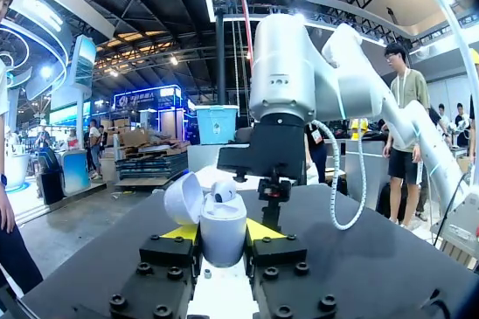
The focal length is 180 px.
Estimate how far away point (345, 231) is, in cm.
29.3
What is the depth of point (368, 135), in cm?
160.5
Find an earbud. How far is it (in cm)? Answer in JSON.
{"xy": [223, 190], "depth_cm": 10.0}
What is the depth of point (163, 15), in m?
3.991
